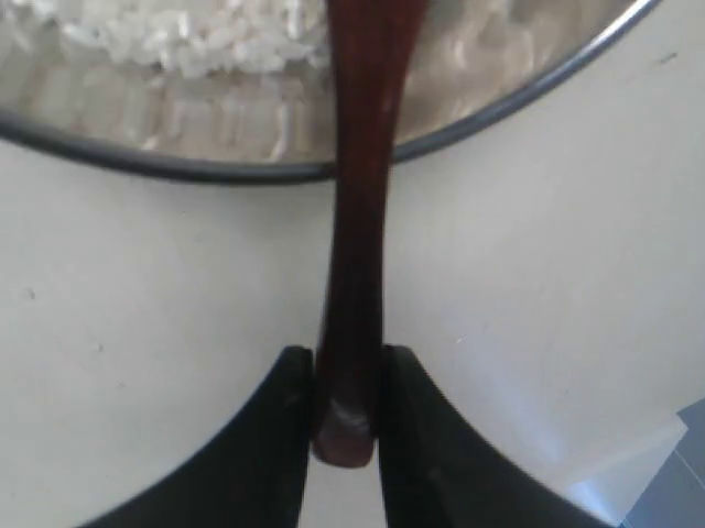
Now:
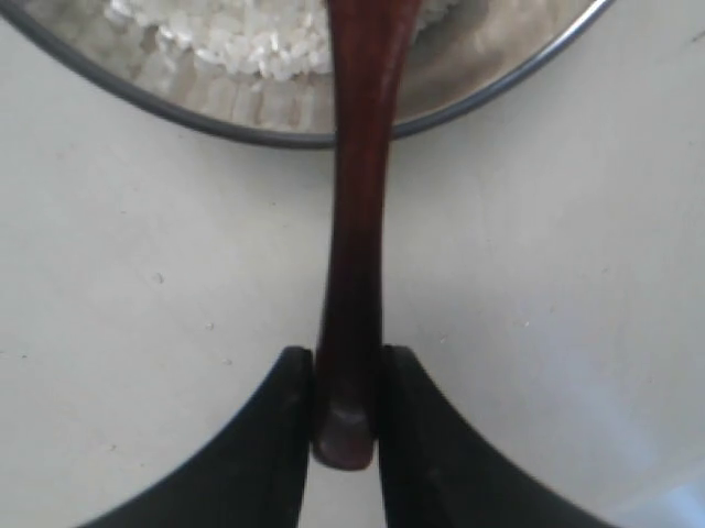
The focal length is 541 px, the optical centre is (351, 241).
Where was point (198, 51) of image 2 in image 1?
[67, 27]
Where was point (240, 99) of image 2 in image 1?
[132, 97]
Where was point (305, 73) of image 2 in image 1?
[227, 70]
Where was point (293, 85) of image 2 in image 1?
[210, 84]
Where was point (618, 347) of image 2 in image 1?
[541, 359]
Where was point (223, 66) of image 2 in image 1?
[104, 51]
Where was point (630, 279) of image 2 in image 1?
[562, 297]
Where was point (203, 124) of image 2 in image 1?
[58, 148]
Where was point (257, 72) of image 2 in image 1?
[156, 63]
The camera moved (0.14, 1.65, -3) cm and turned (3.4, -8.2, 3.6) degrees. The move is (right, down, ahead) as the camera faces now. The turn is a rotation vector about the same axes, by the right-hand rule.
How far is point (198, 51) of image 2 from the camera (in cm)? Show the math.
In image 1: (67, 27)
Lens distortion: small
With the camera's turn undone = (67, 27) rotated by (-3.4, 8.2, -3.6) degrees = (153, 89)
Shift in x = 153 - 198 = -45 px
Pixels from centre = 153 - 351 = -198 px
Depth = (focal length · move right - pixels from centre · move ahead) / shift = (541 · 0.14 - (-198) · (-3)) / (-45) = (75.74 - 594) / (-45) = -518.26 / (-45) = 11.5 cm
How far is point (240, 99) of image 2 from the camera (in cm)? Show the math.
In image 1: (132, 97)
Lens distortion: small
With the camera's turn undone = (132, 97) rotated by (-3.4, 8.2, -3.6) degrees = (213, 147)
Shift in y = 147 - 99 = 48 px
Pixels from centre = 147 - 241 = -94 px
Depth = (focal length · move down - pixels from centre · move ahead) / shift = (541 · 1.65 - (-94) · (-3)) / 48 = (892.65 - 282) / 48 = 610.65 / 48 = 12.7 cm
